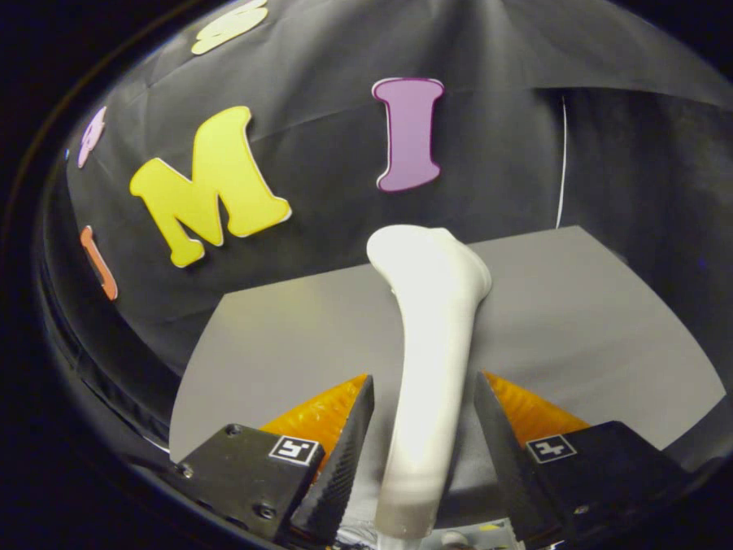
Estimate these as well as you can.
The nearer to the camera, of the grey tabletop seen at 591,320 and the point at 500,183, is the grey tabletop seen at 591,320.
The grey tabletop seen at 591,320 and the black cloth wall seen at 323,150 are 53.2 centimeters apart.
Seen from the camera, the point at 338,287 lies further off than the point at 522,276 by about 7.1 centimeters.
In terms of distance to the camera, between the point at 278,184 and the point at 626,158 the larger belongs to the point at 278,184.
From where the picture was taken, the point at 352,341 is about 21.8 centimeters away.
